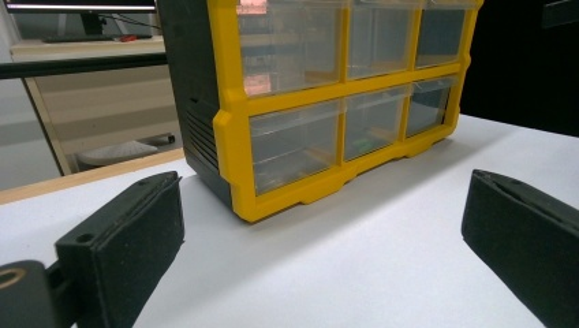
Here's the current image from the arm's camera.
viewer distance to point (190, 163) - 0.360 metres
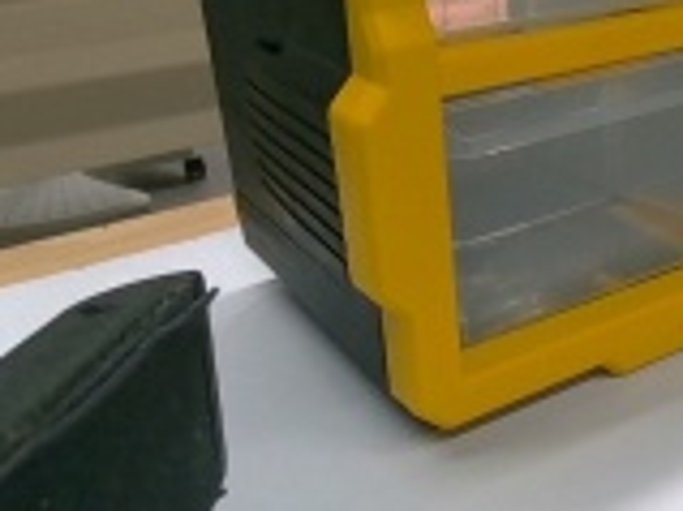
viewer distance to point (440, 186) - 0.248 metres
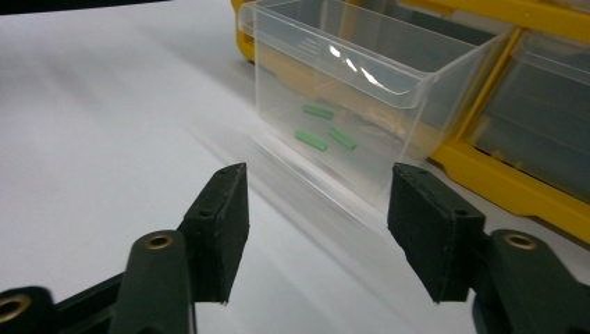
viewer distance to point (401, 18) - 0.222 metres
